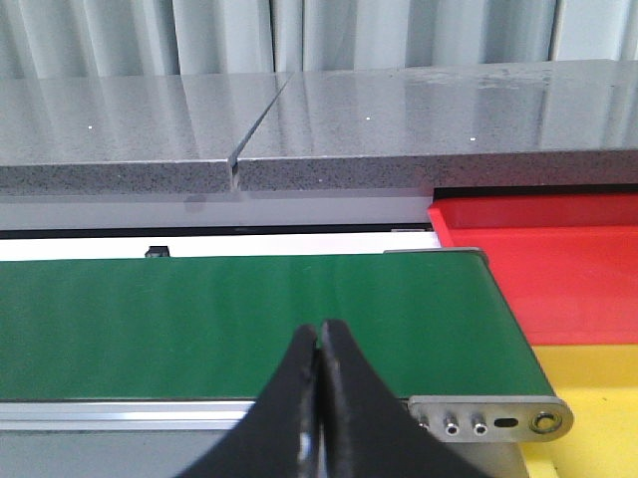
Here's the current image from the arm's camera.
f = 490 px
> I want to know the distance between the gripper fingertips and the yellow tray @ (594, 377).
29.6 cm
